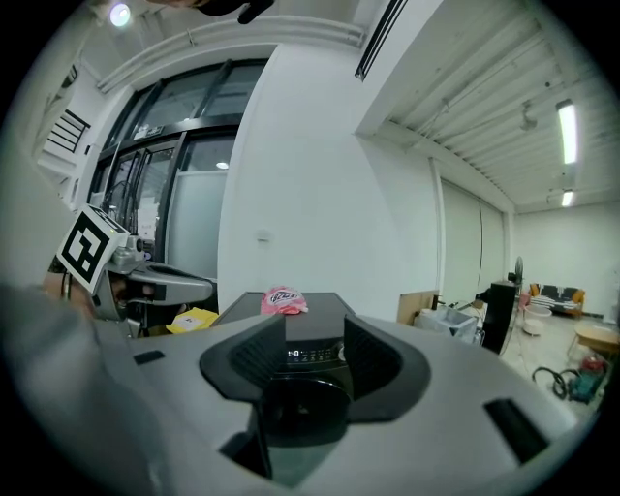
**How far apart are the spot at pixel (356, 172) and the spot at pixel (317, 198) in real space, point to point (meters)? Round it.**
0.5 metres

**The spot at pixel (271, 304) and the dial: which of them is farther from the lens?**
the spot at pixel (271, 304)

